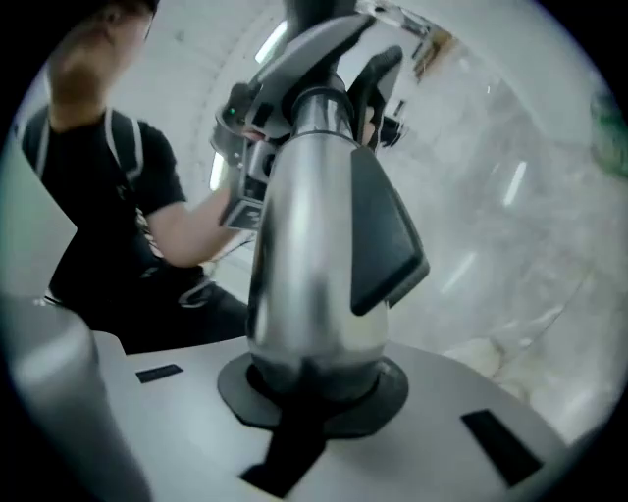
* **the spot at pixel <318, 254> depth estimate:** 7 centimeters.
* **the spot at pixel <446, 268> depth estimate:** 42 centimeters.
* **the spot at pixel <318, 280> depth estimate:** 7 centimeters.
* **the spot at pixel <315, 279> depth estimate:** 7 centimeters.
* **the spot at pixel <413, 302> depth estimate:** 49 centimeters.
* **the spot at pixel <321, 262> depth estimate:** 7 centimeters.
